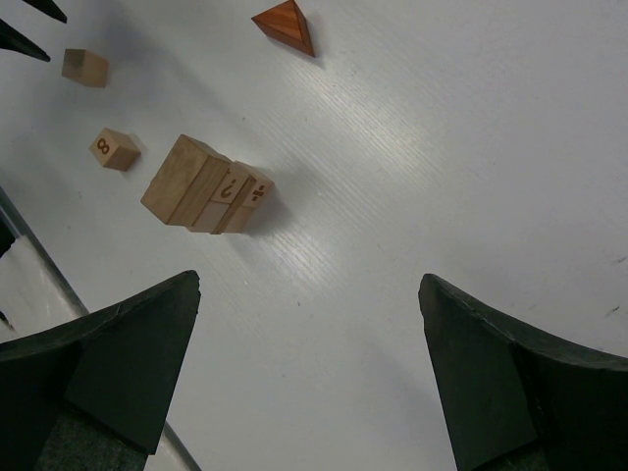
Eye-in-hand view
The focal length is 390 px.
- Give me the range from the camera to the point at x=398, y=73. (Unit: cm)
- 32.6cm
- Which is nearer to us in this shot, the point at x=75, y=127 or the point at x=107, y=432?
- The point at x=107, y=432
- what's the real distance the point at x=58, y=157 to the point at x=66, y=325
(Unit: cm)
- 45.0cm
- What's the length of the vector from the point at x=536, y=36 to the point at x=107, y=432 (cm)?
- 35.6cm
